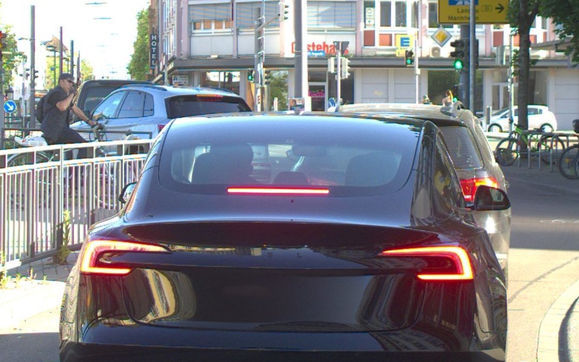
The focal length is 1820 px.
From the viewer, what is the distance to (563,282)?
48.9 feet

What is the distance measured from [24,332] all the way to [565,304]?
4.27m

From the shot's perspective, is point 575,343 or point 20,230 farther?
point 20,230

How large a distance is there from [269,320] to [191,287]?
0.32 m

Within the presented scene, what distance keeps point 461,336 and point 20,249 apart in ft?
21.9

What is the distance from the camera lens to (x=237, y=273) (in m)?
6.86

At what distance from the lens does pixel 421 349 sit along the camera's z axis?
6.81 meters

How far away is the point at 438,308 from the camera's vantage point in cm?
683

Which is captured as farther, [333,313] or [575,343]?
[575,343]

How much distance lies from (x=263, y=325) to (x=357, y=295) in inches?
14.9

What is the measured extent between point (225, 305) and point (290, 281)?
0.86 feet

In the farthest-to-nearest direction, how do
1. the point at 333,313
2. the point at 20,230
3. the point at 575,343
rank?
the point at 20,230 > the point at 575,343 > the point at 333,313

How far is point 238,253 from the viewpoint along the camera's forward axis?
6.87m

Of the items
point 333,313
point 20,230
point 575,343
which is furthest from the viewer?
point 20,230

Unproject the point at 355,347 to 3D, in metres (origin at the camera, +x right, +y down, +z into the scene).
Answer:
(0.25, 0.62, 6.82)

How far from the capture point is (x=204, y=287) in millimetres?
6883

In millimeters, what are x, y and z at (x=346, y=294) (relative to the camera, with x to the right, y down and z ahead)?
(216, 424, 6865)

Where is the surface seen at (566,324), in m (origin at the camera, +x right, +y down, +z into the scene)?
(1.87, 0.96, 12.41)

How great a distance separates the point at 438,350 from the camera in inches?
276

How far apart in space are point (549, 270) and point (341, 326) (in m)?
8.36

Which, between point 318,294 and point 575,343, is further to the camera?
point 575,343

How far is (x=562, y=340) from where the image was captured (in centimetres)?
1168

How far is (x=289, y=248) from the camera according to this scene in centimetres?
685
